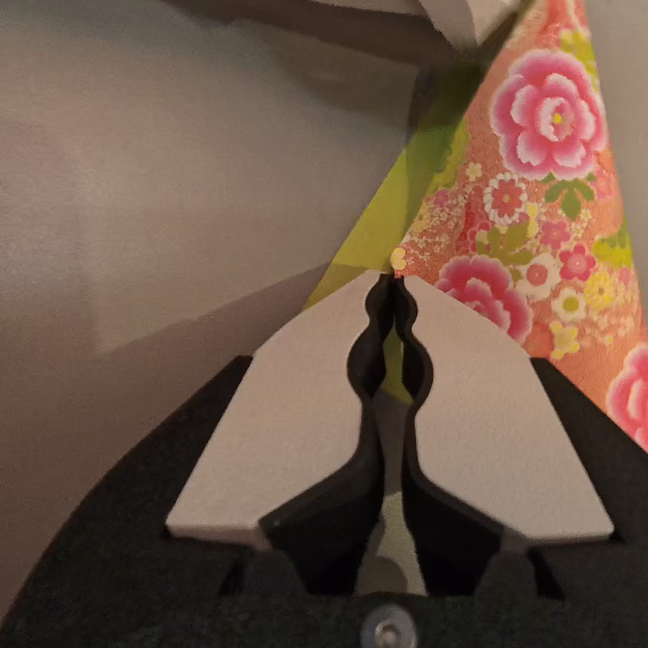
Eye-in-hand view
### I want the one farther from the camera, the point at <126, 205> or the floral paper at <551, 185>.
The point at <126, 205>

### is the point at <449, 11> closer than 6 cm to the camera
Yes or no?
No

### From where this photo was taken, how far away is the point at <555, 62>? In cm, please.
11.5 cm

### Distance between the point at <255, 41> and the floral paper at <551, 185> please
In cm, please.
9.7 cm

